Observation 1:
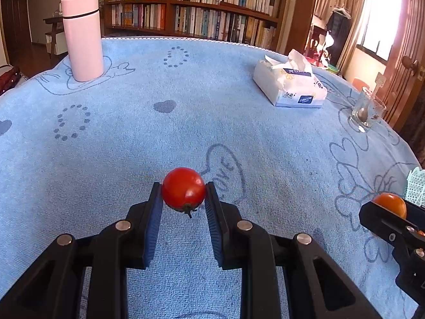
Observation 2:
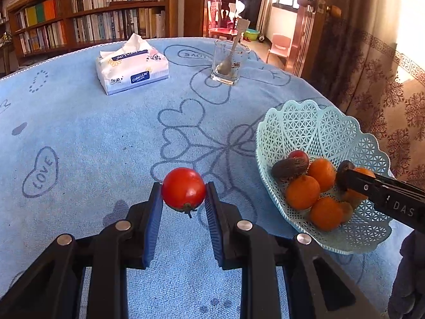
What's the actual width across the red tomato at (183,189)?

~27 millimeters

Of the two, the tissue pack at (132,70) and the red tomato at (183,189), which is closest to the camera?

the red tomato

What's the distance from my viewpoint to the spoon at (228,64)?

~345 millimeters

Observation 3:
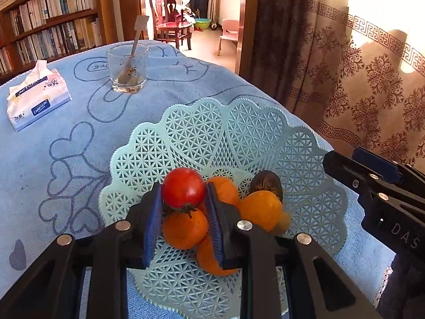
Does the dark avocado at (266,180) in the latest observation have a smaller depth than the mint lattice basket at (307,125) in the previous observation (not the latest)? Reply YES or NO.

YES

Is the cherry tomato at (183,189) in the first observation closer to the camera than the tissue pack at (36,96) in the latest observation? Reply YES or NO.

YES

